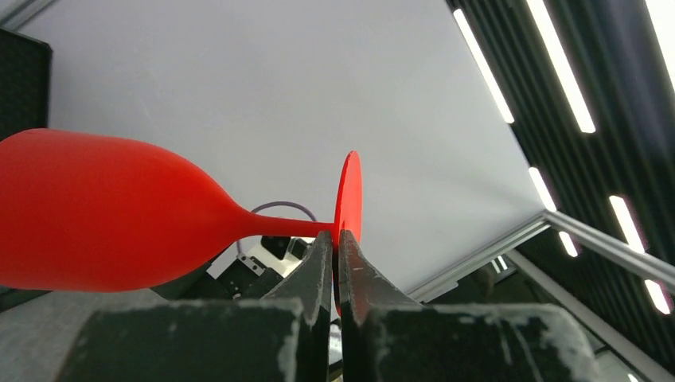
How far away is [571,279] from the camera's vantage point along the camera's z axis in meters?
4.080

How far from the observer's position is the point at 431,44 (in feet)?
2.471

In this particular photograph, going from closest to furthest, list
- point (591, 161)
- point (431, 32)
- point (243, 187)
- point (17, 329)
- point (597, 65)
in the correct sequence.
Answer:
point (17, 329) → point (431, 32) → point (243, 187) → point (597, 65) → point (591, 161)

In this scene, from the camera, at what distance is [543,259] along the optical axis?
4558 mm

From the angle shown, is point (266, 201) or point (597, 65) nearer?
point (266, 201)

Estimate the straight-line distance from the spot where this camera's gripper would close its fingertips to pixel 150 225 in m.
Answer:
0.084

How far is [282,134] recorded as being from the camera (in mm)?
789

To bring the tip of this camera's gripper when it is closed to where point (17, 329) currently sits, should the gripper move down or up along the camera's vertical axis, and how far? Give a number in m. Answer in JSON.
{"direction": "down", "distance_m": 0.194}

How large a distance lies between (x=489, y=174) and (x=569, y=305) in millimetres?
4447

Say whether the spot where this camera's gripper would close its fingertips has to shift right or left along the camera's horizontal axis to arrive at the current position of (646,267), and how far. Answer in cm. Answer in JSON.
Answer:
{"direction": "right", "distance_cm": 52.2}

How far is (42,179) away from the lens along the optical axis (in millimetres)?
144

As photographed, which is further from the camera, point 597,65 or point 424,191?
point 597,65

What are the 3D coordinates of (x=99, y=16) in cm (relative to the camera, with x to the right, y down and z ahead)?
(-51.2, -36.9, 71.4)

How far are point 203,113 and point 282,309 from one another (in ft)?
2.685

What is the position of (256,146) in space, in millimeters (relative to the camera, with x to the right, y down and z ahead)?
(-199, -105, 794)

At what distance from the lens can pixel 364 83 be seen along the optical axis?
0.768 m

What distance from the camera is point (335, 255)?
0.123m

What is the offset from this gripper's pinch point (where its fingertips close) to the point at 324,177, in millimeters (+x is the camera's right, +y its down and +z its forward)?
(-42, -54, 668)

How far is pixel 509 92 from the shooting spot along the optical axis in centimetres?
297.5

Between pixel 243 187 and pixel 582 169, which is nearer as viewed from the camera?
pixel 243 187

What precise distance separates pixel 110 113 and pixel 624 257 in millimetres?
1088

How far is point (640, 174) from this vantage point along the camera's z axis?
2.118m

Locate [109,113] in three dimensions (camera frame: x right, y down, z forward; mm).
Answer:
(-523, -176, 763)

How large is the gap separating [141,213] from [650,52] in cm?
226.2

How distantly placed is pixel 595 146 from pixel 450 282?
213.8 cm

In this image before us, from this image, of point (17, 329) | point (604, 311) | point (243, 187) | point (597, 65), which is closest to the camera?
point (17, 329)

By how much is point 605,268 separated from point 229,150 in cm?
384.3
